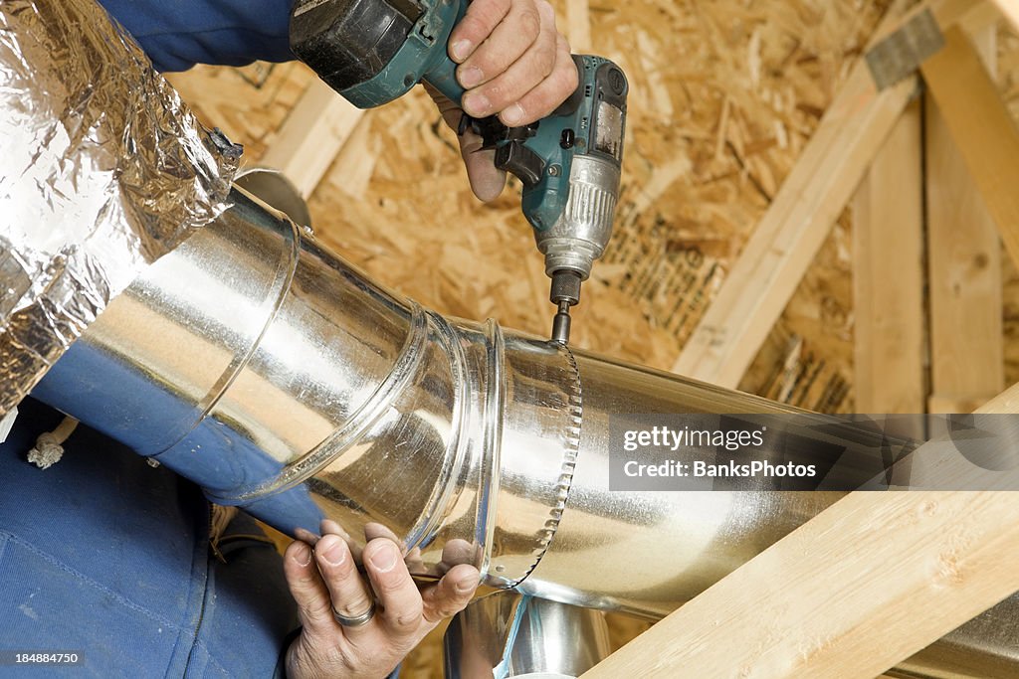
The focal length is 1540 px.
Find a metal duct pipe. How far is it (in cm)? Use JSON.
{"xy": [400, 423], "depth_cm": 99.2}
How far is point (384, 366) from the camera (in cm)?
98.9
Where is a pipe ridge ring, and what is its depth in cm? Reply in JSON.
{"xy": [350, 425], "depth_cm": 97.8}
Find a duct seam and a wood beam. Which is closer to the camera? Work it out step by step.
Duct seam: pixel (491, 442), depth ≈ 102.0 cm
Wood beam: pixel (962, 272), depth ≈ 199.4 cm
Depths: 102.0 < 199.4
Closer to the camera: duct seam
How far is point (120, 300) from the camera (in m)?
0.906
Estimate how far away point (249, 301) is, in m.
0.943
